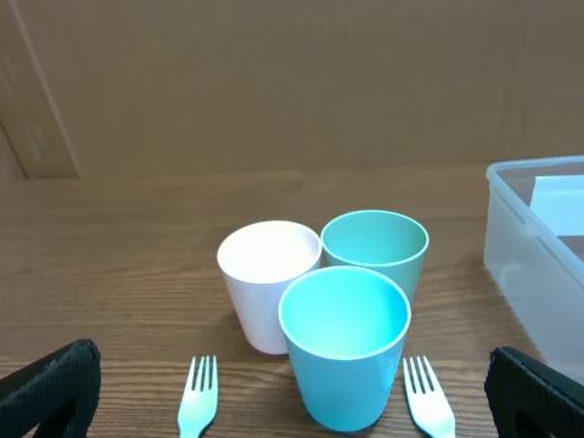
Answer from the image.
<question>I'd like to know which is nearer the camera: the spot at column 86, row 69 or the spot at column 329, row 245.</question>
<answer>The spot at column 329, row 245 sits closer.</answer>
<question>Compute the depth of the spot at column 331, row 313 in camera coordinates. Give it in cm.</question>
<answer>About 27.0 cm.</answer>
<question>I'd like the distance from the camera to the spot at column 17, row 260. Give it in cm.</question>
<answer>That's 45.5 cm.</answer>
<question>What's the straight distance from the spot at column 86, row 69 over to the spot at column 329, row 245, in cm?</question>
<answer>47.8 cm or so.</answer>
